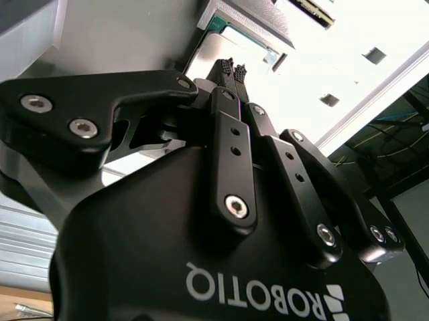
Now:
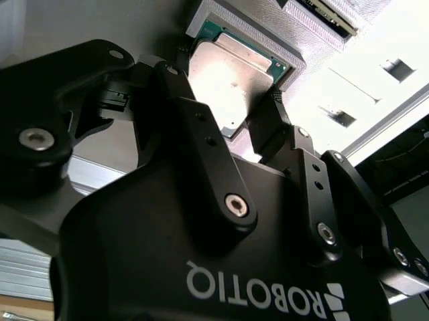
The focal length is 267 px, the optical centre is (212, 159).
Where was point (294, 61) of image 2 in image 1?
[286, 48]
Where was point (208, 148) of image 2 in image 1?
moved
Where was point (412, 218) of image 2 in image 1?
[413, 211]
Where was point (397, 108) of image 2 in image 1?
[377, 89]
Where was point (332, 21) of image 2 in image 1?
[315, 13]
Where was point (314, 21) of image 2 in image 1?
[300, 15]
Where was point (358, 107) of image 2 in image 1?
[344, 89]
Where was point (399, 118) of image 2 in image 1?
[379, 98]
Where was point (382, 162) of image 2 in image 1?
[383, 157]
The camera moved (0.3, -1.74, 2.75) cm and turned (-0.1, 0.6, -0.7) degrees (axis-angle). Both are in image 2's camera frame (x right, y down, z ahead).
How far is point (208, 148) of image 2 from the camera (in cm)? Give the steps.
In image 1: it moved, so can't triangulate
Depth by eye ≈ 8.2 cm
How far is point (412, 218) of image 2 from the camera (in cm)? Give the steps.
In image 1: (413, 211)
Lens distortion: small
With the camera's turn undone = (413, 211) rotated by (0.1, -0.6, 0.7) degrees = (408, 213)
Parallax in y = 213 − 218 = -5 px, too small to triangulate
Depth by eye ≈ 116.8 cm
